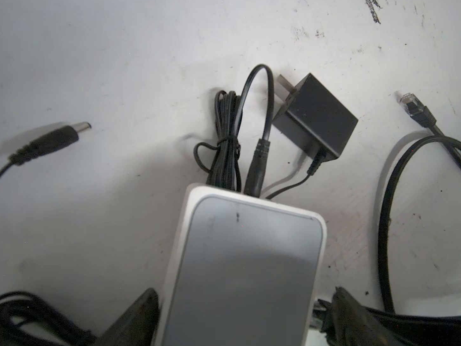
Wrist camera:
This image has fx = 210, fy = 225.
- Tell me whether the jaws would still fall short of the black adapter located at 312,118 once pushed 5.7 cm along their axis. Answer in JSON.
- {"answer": true}
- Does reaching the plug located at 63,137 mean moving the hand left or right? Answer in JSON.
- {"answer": "left"}
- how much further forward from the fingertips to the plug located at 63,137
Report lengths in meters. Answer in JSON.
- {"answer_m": 0.043}
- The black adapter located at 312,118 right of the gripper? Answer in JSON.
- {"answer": true}
